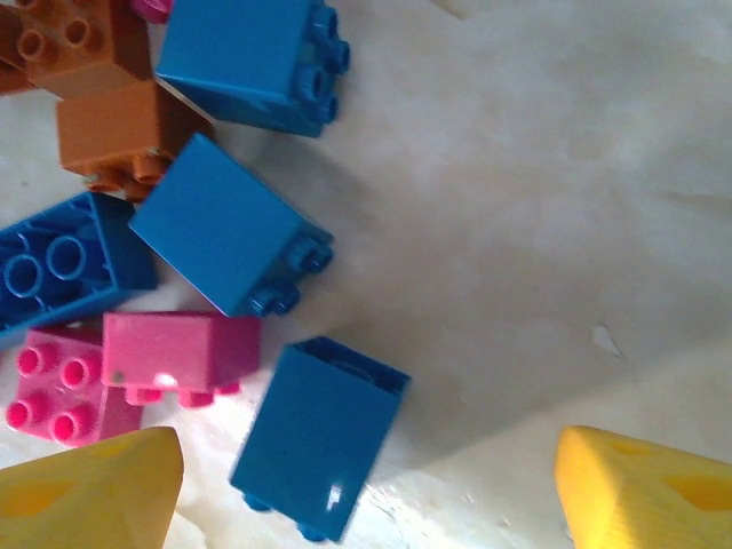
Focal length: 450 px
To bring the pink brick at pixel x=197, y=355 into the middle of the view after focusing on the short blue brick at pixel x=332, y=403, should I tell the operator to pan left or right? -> left
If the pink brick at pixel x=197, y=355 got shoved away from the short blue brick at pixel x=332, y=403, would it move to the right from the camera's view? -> no
